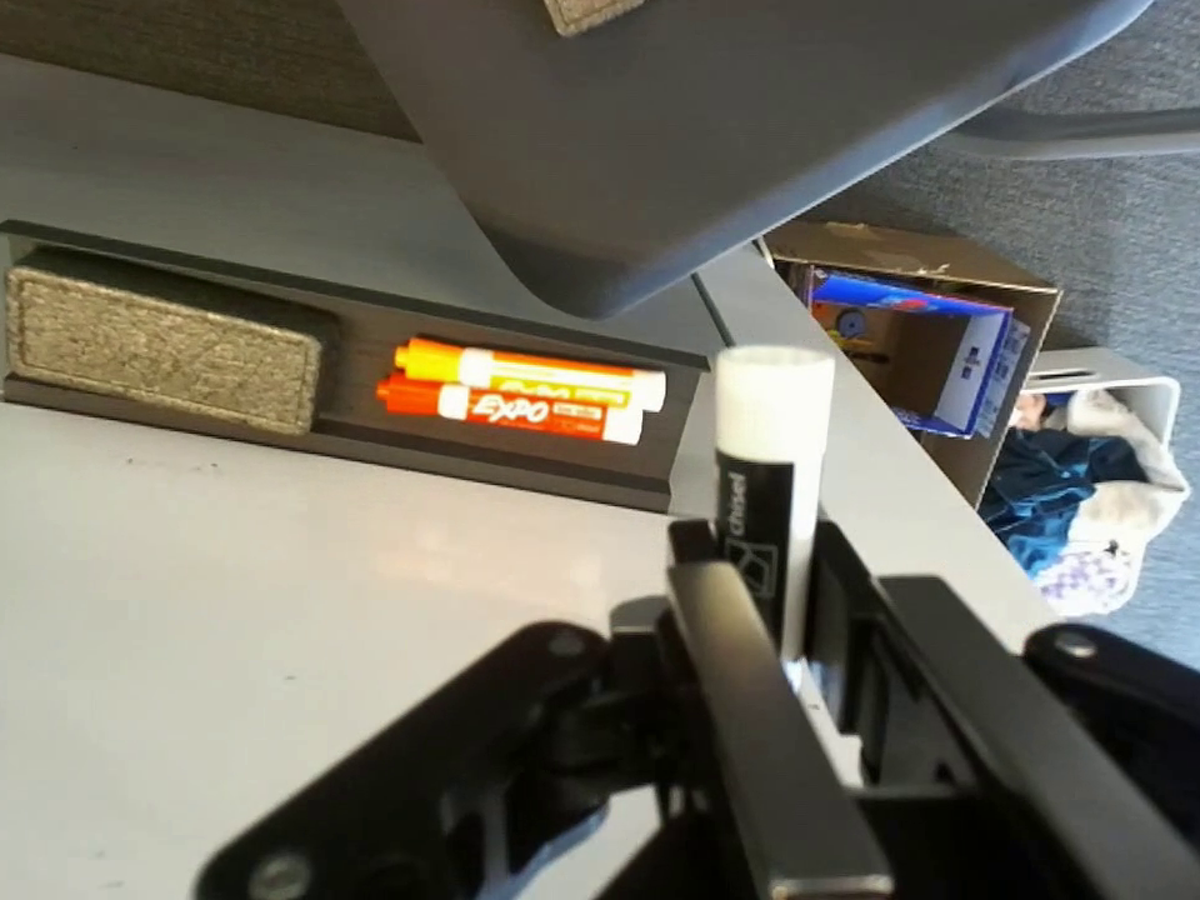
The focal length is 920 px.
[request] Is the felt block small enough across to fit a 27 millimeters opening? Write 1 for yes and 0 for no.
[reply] 0
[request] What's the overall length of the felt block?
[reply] around 131 millimeters
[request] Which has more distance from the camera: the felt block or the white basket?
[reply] The white basket, I'd say.
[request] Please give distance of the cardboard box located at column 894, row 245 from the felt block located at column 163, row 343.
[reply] Just about 1039 millimeters.
